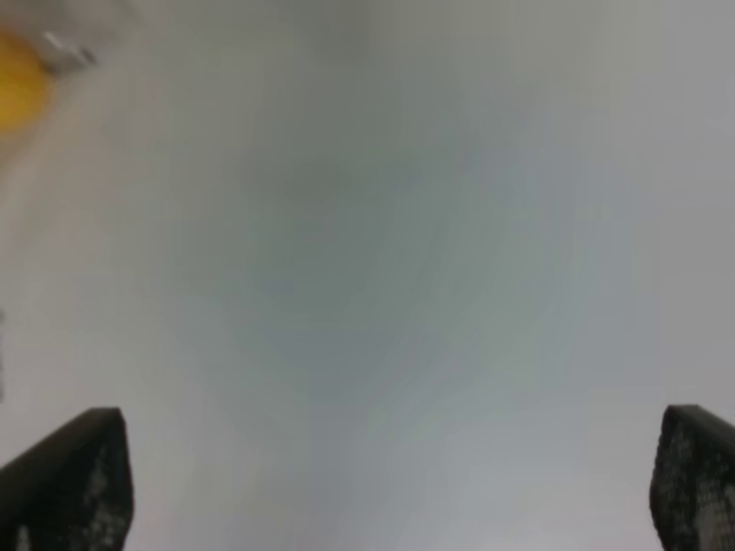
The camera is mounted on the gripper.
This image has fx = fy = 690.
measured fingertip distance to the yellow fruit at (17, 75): 224 mm
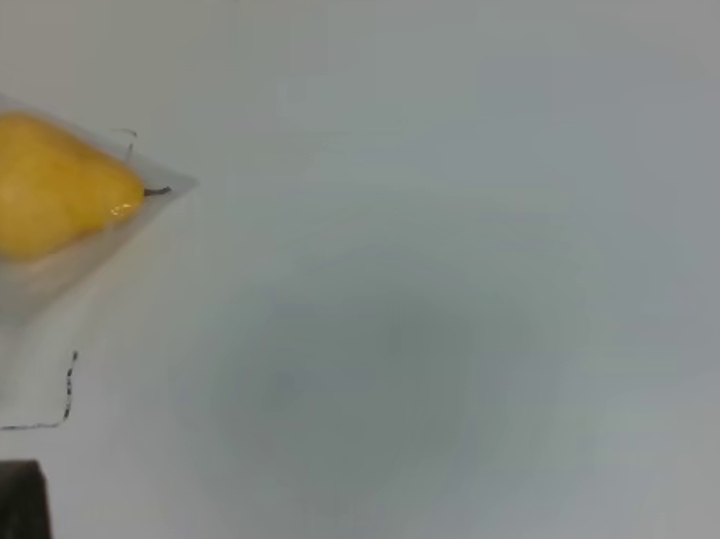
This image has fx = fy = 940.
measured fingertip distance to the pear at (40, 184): 423 mm
